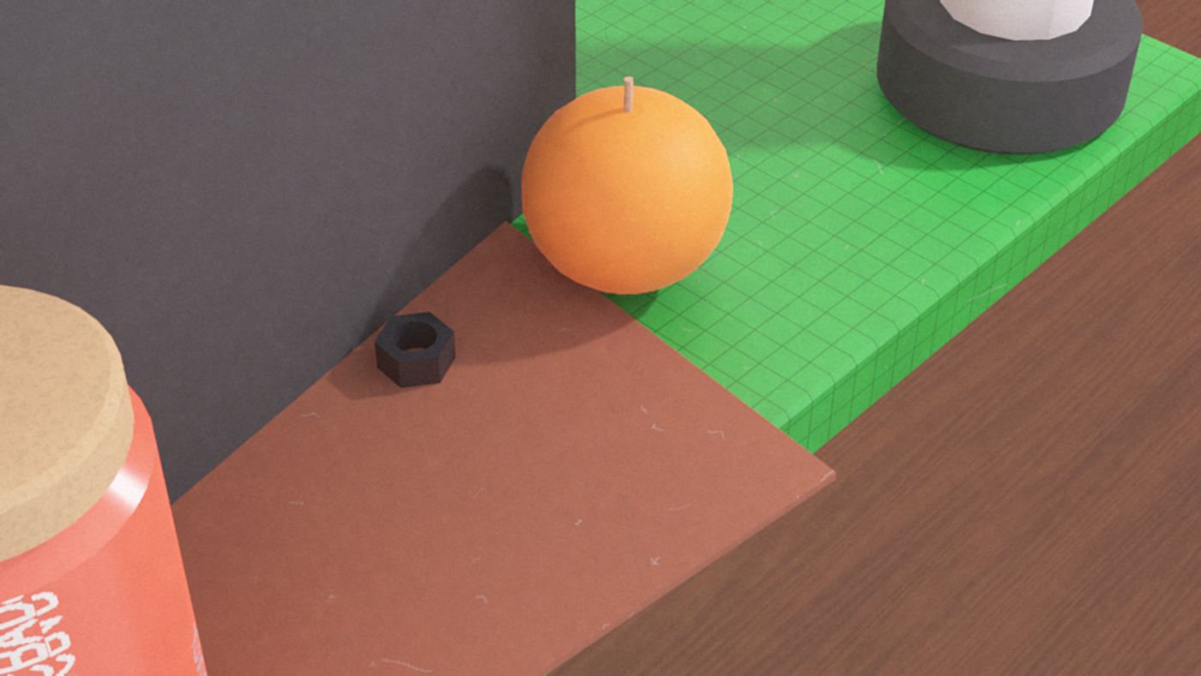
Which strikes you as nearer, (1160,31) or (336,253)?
(336,253)

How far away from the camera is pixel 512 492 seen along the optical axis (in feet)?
1.562

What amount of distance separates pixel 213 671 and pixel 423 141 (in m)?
0.158

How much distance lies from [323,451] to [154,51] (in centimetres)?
12.9

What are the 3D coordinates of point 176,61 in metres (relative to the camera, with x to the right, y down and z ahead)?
(-0.095, -0.062, 0.408)

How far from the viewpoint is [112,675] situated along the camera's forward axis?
34.8 cm

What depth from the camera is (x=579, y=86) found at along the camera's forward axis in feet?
2.037

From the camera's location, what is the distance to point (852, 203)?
0.573 meters

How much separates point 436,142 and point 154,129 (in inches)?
4.50

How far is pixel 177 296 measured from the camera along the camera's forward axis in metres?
0.441

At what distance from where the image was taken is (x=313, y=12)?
44.2 cm

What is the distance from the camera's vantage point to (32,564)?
1.058 feet

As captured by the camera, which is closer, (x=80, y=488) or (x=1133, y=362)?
(x=80, y=488)

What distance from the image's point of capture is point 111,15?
386mm

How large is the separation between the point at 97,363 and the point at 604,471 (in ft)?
0.576

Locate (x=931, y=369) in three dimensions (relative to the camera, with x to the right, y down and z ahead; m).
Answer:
(0.314, 0.030, 1.734)

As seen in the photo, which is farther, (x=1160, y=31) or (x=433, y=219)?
(x=1160, y=31)
